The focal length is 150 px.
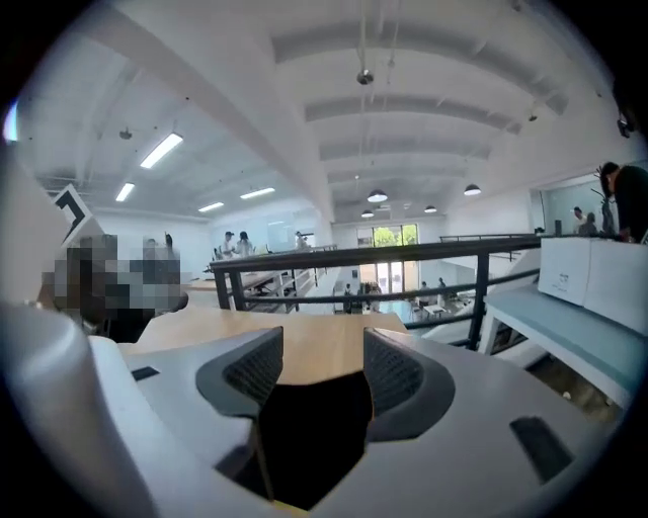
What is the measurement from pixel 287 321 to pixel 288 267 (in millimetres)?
265

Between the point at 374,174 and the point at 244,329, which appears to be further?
the point at 374,174

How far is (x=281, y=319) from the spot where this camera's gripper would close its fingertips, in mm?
575

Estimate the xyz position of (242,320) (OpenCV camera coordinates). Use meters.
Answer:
(-0.364, 0.296, 0.603)

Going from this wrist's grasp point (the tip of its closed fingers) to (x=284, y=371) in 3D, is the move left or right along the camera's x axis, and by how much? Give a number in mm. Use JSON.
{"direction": "left", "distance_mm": 90}

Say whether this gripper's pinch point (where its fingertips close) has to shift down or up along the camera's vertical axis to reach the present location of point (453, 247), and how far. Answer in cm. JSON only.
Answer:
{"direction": "up", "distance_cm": 8.5}

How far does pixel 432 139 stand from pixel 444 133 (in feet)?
1.31

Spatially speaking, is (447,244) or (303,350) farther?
(447,244)

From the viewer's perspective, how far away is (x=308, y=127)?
2.95 metres

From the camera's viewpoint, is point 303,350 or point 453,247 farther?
point 453,247

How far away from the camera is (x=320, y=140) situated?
3.45 meters

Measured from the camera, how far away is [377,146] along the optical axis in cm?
371.9

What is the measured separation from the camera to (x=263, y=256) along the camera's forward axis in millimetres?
781

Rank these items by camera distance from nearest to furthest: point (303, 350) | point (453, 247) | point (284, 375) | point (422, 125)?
point (284, 375) → point (303, 350) → point (453, 247) → point (422, 125)

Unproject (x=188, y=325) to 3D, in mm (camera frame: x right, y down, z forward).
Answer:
(-616, 326, 522)

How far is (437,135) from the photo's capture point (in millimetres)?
2919

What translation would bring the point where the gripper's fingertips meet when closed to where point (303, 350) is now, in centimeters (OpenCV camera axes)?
(-5.3, 22.6, 28.9)

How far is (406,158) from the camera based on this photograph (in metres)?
4.03

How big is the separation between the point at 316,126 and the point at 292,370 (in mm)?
4161

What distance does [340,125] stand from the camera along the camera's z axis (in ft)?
9.64

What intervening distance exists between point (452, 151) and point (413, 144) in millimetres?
1361

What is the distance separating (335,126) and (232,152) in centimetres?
266.5

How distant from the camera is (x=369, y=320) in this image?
540 millimetres

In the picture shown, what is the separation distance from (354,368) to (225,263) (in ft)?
2.83

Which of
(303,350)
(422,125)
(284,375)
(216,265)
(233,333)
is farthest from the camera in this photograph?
(422,125)

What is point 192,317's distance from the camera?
1.993 ft

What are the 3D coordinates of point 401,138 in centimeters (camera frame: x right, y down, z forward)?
(211.3, -317.0, 331.1)
